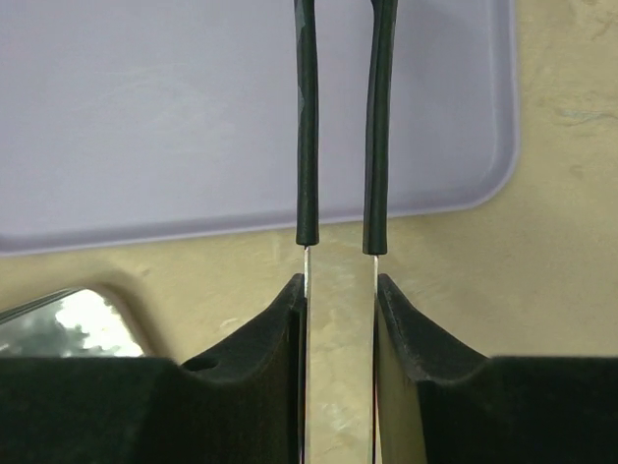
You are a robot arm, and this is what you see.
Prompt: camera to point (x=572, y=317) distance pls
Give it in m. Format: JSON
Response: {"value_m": 0.242}

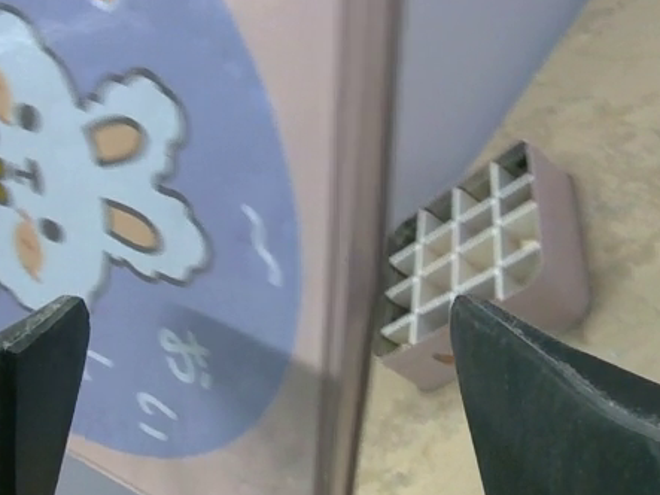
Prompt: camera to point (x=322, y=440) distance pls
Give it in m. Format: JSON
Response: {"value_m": 0.144}

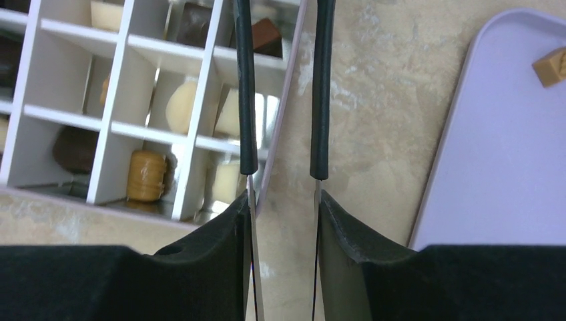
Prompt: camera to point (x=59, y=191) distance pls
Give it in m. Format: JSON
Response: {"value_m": 0.176}

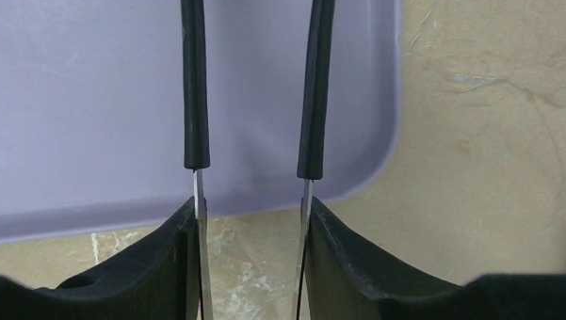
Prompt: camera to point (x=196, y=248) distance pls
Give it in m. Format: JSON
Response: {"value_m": 0.110}

